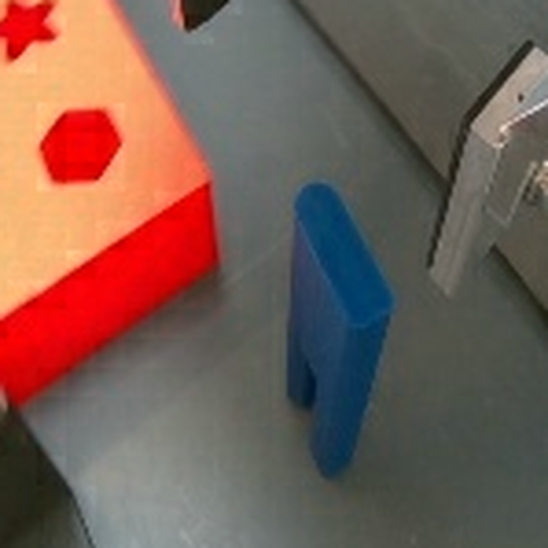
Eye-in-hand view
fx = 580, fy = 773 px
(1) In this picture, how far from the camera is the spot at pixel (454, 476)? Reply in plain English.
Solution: Looks like 243 millimeters.
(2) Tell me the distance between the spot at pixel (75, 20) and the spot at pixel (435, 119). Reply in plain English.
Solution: Estimated: 188 millimeters.
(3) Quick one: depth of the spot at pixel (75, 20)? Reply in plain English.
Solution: 281 millimeters.
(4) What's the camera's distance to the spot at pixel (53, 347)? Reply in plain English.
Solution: The camera is 244 millimeters from the spot at pixel (53, 347).
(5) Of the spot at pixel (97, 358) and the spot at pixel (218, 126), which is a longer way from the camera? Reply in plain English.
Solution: Farther: the spot at pixel (218, 126)
